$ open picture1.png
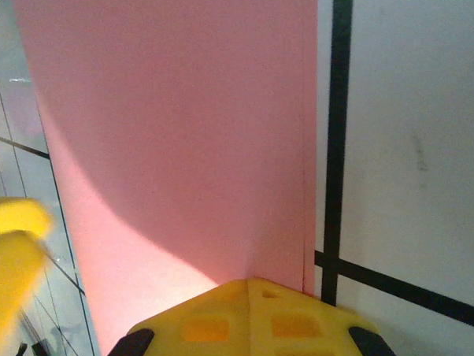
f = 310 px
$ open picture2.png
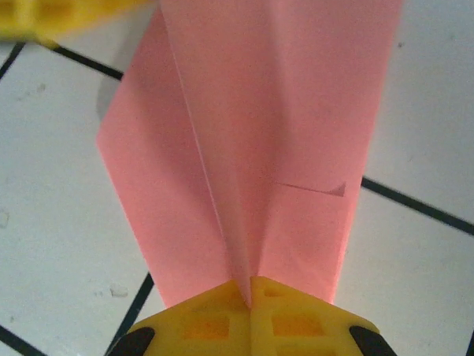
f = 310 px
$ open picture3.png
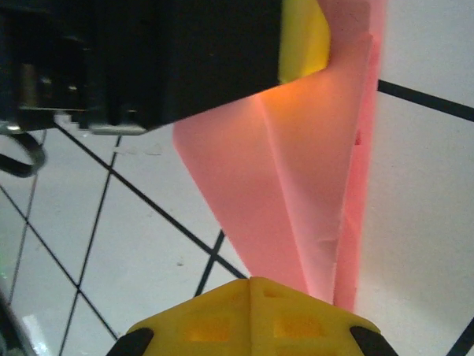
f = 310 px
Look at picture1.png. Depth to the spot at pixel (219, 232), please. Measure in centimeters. Roughly 9.0 centimetres.
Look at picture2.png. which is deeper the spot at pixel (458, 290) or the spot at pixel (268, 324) The spot at pixel (458, 290).
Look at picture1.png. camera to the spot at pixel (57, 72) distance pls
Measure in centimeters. Roughly 14.8 centimetres.
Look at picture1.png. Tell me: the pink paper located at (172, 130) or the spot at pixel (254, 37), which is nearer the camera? The spot at pixel (254, 37).
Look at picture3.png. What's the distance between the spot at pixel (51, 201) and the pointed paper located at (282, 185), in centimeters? Roughly 21.5 centimetres.
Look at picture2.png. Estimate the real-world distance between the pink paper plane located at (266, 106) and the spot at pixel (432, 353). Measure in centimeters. Roughly 9.6 centimetres.
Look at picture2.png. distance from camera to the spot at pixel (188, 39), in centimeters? Roughly 12.6 centimetres.
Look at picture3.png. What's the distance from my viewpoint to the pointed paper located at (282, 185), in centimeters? Roughly 13.7 centimetres.
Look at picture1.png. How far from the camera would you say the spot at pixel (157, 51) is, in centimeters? Roughly 8.9 centimetres.
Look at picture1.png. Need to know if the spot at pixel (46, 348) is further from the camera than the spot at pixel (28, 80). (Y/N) Y.
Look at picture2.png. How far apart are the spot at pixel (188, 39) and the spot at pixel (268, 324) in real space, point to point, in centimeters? Roughly 11.0 centimetres.
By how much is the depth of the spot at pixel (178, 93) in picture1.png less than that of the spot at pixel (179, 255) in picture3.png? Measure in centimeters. 8.6 centimetres.
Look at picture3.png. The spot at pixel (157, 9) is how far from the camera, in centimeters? Roughly 8.4 centimetres.
